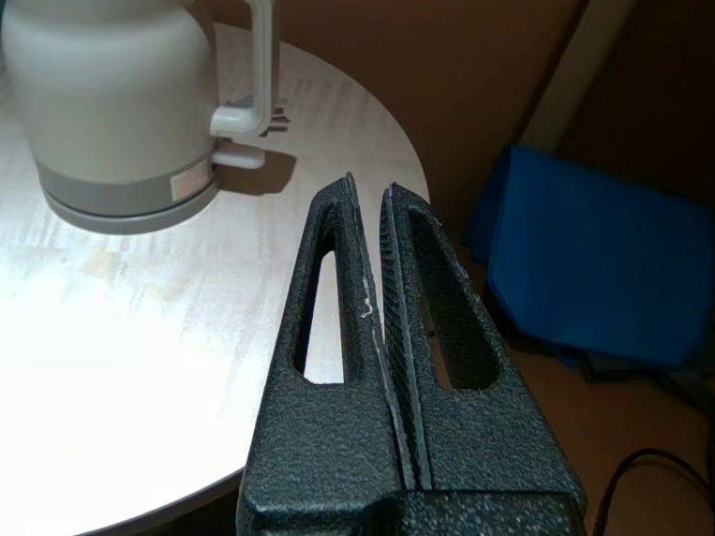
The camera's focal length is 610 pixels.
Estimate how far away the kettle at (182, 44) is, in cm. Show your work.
Actual size ~ 16.6 cm
Edges: (16, 94), (279, 16)
Apparent size = sqrt((279 - 16)**2 + (94 - 16)**2) = 274 px
Depth = focal length * actual size / apparent size = 610 * 16.6 / 274 = 37.0 cm
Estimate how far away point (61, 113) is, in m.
0.359
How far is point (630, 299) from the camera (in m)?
0.639
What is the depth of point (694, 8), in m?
0.615
